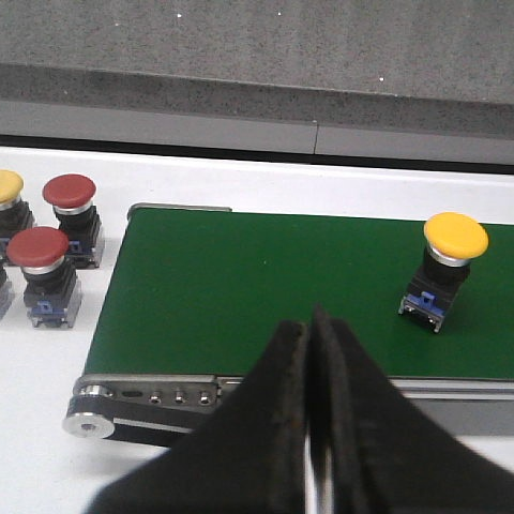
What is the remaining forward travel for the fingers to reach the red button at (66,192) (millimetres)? Around 301 mm.
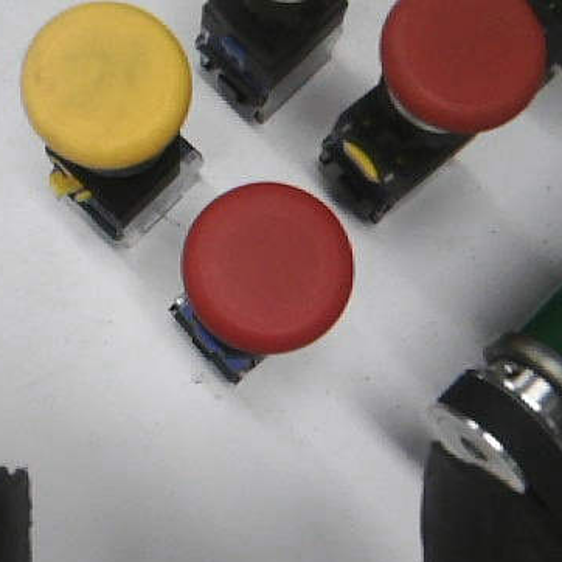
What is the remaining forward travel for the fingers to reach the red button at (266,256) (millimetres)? Around 66 mm.
